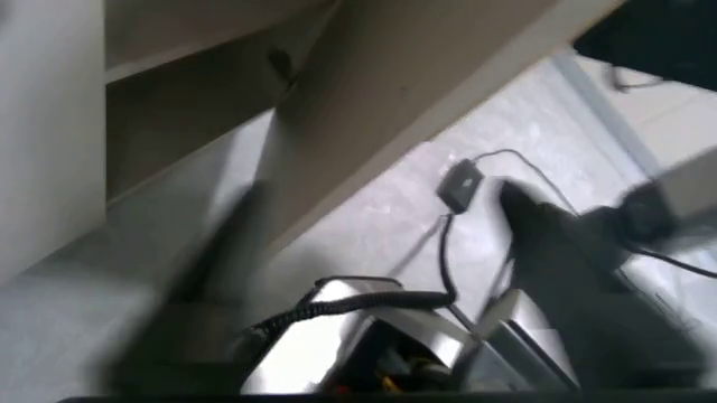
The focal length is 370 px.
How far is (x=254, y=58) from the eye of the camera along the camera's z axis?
0.729m

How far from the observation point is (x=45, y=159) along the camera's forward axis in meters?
0.325

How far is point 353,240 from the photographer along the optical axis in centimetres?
93.4

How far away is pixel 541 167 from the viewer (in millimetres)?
1906

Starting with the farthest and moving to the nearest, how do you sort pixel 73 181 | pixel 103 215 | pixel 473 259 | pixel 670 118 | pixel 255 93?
1. pixel 670 118
2. pixel 473 259
3. pixel 255 93
4. pixel 103 215
5. pixel 73 181

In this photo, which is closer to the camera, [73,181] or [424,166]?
[73,181]

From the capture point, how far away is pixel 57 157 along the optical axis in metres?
0.338

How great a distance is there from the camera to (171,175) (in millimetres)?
714

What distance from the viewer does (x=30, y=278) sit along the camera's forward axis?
54.3 cm

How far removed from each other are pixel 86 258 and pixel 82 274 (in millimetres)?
27

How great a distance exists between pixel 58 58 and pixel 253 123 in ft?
1.989

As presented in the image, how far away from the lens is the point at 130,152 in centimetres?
57.6

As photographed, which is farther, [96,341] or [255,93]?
[255,93]

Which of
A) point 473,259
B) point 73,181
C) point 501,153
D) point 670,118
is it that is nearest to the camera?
point 73,181

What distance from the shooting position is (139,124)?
0.599 meters

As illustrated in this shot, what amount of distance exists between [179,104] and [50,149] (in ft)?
1.181

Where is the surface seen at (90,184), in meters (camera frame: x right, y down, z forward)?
(-0.326, -0.026, 0.440)

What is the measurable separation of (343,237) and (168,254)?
1.306 ft

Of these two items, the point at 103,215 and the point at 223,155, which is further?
the point at 223,155

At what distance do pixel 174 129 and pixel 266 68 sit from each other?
0.724 ft

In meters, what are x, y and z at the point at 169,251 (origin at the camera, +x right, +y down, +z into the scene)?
(-0.347, 0.084, 0.669)

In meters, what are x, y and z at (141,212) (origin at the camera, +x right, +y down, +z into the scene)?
(-0.393, 0.012, 0.660)

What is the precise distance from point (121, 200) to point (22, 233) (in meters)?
0.258
